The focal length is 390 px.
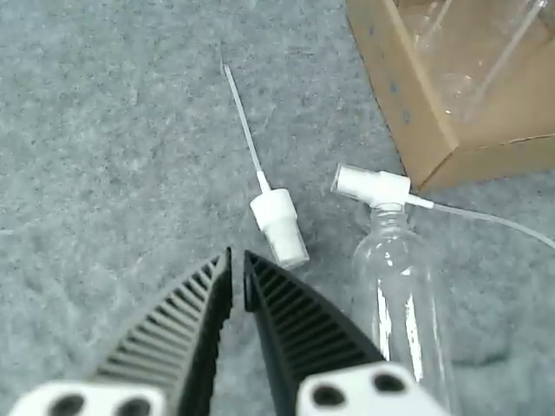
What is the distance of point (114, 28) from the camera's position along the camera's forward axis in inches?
11.71

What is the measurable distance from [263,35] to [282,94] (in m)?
0.055

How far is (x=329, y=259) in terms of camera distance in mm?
227

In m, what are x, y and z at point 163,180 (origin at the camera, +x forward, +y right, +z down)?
(0.246, -0.071, -0.020)

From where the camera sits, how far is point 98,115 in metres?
0.267

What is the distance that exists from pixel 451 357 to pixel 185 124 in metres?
0.211

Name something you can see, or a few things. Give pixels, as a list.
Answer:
- bottle (403, 295)

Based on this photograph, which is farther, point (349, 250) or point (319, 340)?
point (349, 250)

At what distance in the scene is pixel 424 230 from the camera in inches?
9.09

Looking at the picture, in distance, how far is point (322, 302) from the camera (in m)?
0.107

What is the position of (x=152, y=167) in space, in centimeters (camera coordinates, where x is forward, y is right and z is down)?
(25.0, -8.0, -2.8)

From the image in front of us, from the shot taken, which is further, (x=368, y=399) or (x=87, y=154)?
(x=87, y=154)

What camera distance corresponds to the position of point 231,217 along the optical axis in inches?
9.16

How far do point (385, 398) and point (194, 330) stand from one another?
0.045 meters

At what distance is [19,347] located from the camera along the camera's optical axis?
0.211 m

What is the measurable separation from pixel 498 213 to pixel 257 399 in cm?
17.3

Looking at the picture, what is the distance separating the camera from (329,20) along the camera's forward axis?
30.1 cm

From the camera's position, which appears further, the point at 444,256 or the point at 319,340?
the point at 444,256
